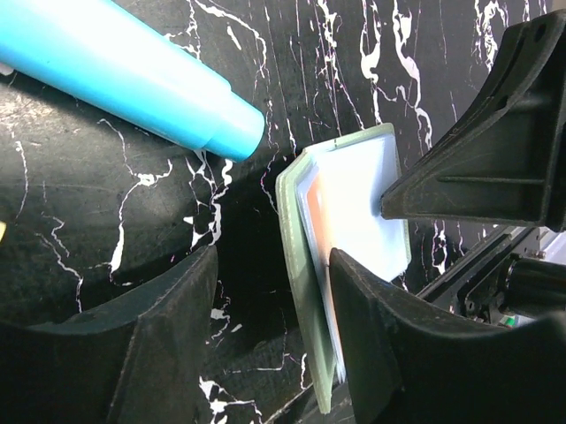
true distance the surface at x=562, y=281 to the surface at x=499, y=191: 224 mm.
real distance the surface at x=479, y=70 to the surface at x=271, y=185: 254 mm.
lens-to-surface at x=216, y=179 distance: 162 mm.
distance the surface at x=216, y=179 to the surface at x=199, y=102: 46 mm.
camera range to the surface at x=199, y=102: 122 mm.
the surface at x=499, y=191 depth value: 186 mm.
the surface at x=479, y=70 z-depth: 309 mm.
